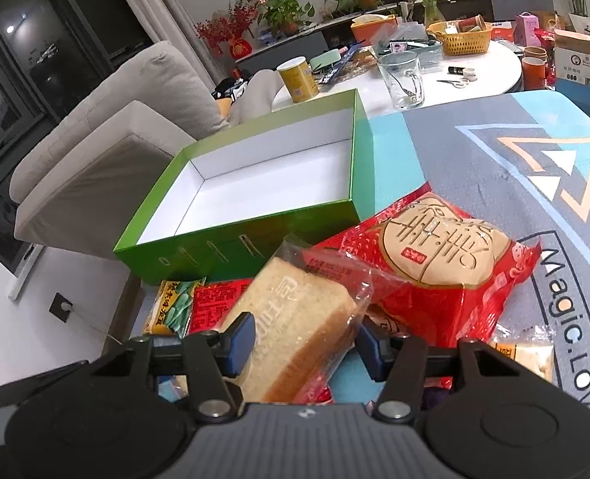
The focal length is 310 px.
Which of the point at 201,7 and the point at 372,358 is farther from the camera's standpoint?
the point at 201,7

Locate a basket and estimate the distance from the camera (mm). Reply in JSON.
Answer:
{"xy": [464, 38], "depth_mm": 595}

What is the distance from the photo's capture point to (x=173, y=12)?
1.664 metres

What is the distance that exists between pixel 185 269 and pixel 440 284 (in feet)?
0.782

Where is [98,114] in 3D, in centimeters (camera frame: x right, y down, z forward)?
(-35.3, -22.5, 43.3)

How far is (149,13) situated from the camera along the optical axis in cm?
149.5

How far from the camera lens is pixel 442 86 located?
22.21 inches

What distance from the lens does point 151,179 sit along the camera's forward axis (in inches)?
18.88

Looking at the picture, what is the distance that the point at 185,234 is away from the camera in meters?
0.253

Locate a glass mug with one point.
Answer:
(402,78)

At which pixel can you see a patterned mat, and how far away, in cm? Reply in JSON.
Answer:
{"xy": [549, 170], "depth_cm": 20.8}

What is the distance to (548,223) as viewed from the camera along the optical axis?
18.0cm

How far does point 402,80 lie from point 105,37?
1856 millimetres

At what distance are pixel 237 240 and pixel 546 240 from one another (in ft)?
0.804

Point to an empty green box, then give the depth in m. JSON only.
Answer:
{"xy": [235, 236], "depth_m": 0.241}

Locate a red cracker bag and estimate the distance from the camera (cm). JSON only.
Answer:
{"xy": [442, 253], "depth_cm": 14.4}

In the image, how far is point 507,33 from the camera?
54.12 inches

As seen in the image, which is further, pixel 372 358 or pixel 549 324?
pixel 549 324

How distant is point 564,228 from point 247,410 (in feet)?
0.831

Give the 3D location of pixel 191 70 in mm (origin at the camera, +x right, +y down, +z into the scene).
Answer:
(-192, -310, 478)

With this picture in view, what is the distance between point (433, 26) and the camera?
2.299 feet

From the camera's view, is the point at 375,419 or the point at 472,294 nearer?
the point at 375,419
